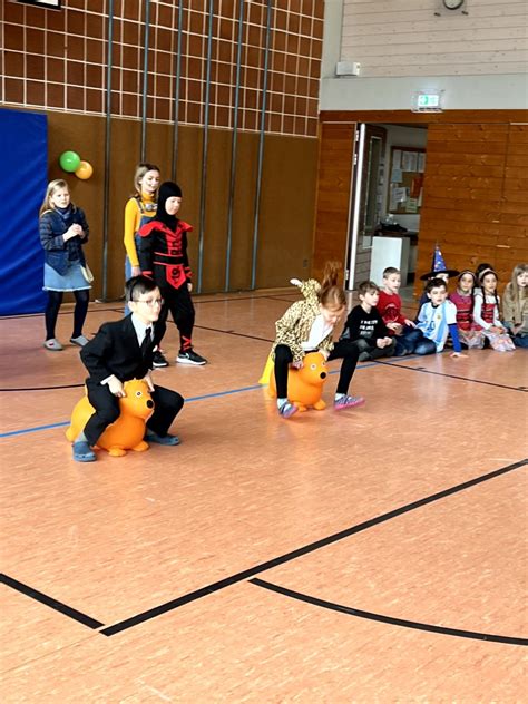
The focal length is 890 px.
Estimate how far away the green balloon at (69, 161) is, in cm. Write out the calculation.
Opposite edges: (69, 150), (69, 173)
Actual size ≈ 22.1 cm
Size in pixels = 173 - 150 = 23 px
Depth = focal length · actual size / size in pixels = 890 · 22.1 / 23 = 855.2 cm
